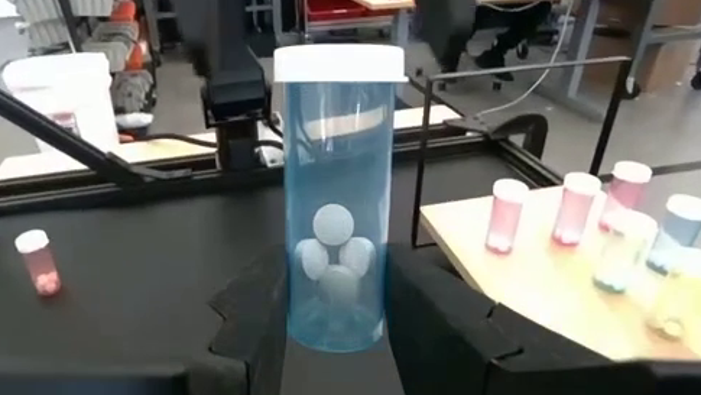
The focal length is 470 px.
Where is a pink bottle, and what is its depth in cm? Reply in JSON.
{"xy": [36, 264], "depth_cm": 43.6}
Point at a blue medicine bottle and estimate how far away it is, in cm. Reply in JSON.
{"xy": [336, 180], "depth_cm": 9.6}
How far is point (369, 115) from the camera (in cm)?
9.4
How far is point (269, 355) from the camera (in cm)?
7.1
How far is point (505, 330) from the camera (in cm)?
6.5
